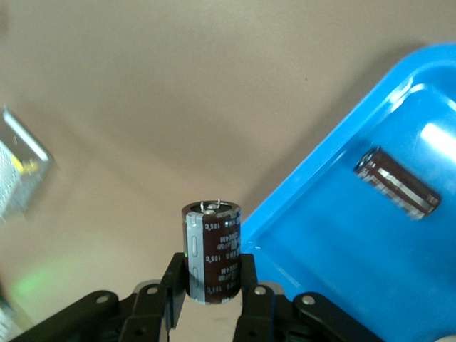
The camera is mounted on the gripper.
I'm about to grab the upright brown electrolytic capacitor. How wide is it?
2.8 cm.
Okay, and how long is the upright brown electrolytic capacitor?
5.0 cm.
